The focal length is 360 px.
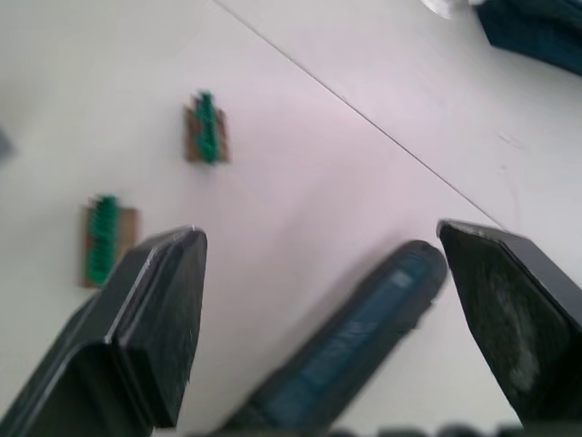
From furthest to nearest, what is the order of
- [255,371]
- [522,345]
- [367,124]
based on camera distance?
[367,124]
[255,371]
[522,345]

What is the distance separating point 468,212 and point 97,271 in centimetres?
22.5

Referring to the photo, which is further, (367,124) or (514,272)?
(367,124)

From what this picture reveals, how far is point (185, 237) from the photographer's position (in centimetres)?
8.2

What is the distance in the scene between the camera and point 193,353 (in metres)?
0.083

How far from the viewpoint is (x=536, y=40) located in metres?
0.341

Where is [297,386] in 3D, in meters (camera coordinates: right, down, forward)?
(0.003, 0.069, 0.143)

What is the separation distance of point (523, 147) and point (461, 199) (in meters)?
0.102

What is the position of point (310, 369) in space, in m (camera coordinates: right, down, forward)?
(0.008, 0.064, 0.149)

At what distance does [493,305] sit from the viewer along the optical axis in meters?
0.074

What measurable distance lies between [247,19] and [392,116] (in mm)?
124

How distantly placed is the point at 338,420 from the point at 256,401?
0.139 feet

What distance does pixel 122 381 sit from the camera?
5.8cm

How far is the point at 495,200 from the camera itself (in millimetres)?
258

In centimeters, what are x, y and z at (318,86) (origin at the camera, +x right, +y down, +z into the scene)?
(1.9, -9.0, 24.9)

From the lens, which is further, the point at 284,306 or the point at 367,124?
the point at 367,124

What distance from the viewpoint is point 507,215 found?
0.257 m

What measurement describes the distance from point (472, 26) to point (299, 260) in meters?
0.313

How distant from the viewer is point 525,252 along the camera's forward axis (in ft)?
0.227

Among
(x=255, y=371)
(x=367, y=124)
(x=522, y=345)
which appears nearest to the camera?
(x=522, y=345)

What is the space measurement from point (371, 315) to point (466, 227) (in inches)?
3.60

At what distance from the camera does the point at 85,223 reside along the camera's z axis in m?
0.164
